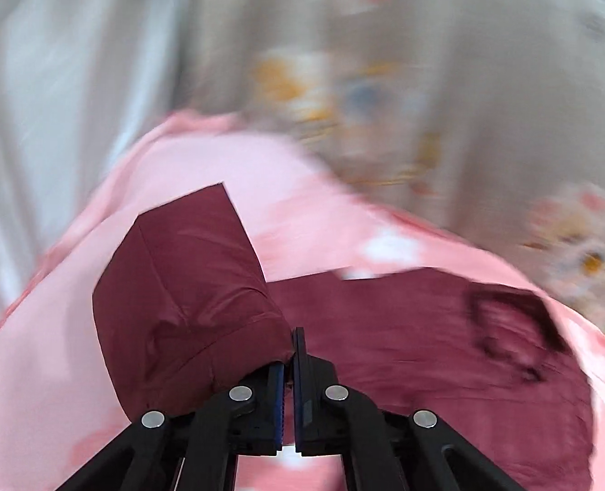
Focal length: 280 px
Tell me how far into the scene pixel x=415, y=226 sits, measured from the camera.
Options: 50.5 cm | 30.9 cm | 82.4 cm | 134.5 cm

50.5 cm

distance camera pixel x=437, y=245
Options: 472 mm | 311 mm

472 mm

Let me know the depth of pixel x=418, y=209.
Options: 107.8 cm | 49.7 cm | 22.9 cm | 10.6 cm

49.7 cm

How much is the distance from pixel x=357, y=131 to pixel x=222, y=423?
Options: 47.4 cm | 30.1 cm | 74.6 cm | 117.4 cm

47.4 cm

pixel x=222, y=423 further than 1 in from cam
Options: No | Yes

Yes

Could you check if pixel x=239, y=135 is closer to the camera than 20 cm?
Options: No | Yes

No

